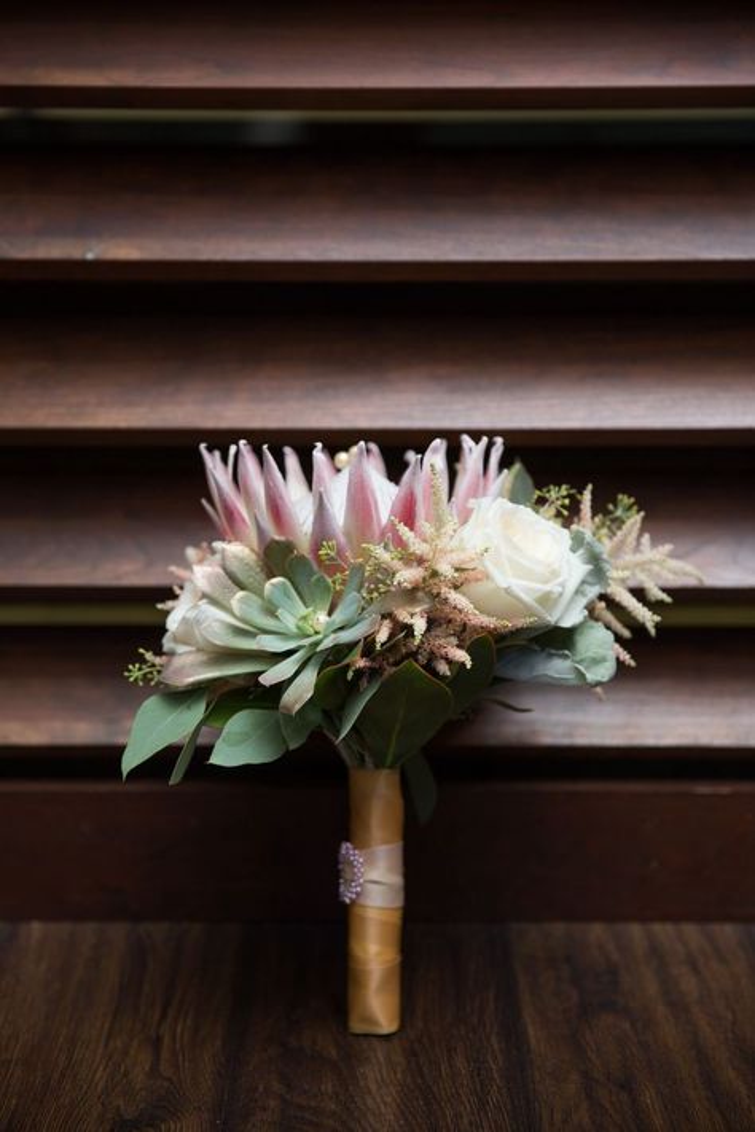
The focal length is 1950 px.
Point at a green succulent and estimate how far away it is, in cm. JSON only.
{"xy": [265, 623], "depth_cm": 92.1}
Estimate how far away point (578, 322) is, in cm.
110.6
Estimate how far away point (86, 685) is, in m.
1.131
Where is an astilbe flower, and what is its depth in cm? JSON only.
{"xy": [426, 594], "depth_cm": 91.6}
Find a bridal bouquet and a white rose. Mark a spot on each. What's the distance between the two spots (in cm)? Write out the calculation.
Bridal bouquet: pixel (386, 632), depth ≈ 89.8 cm
White rose: pixel (524, 566), depth ≈ 91.9 cm
Difference across the image ≈ 7.2 cm
Depth difference = 91.9 - 89.8 = 2.1 cm
Total distance = sqrt(difference across the image^2 + depth difference^2) = sqrt(7.2^2 + 2.1^2) = 7.5 cm
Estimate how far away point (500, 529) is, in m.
0.927
